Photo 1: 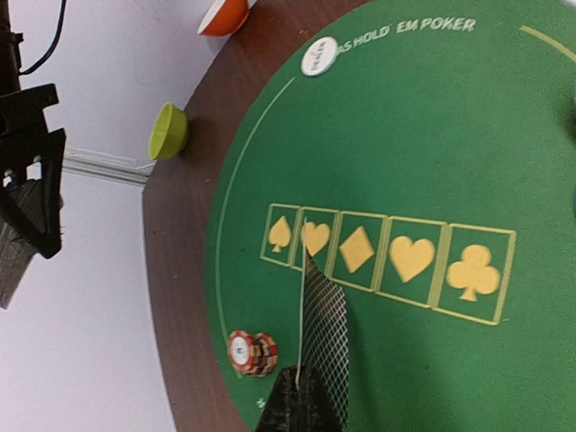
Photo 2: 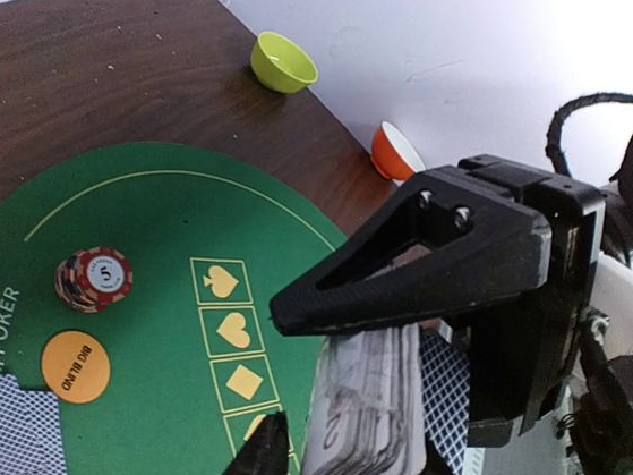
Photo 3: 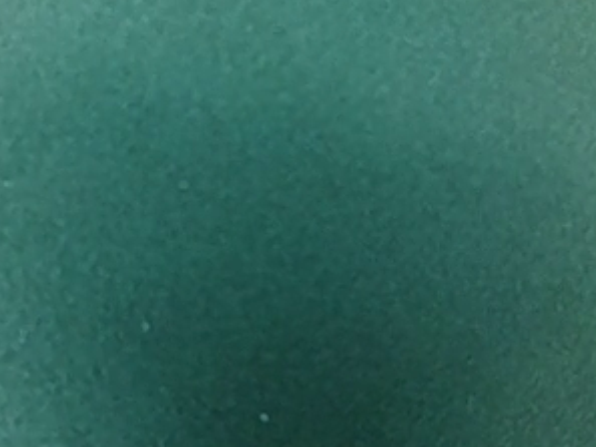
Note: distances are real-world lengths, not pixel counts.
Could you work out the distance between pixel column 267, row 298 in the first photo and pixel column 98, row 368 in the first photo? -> 41.0 centimeters.
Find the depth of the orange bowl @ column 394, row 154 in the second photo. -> 59.1 centimeters.
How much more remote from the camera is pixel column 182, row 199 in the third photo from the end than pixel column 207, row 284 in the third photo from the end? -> 11.1 centimeters.
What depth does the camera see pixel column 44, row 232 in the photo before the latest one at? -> 24.0 centimeters.
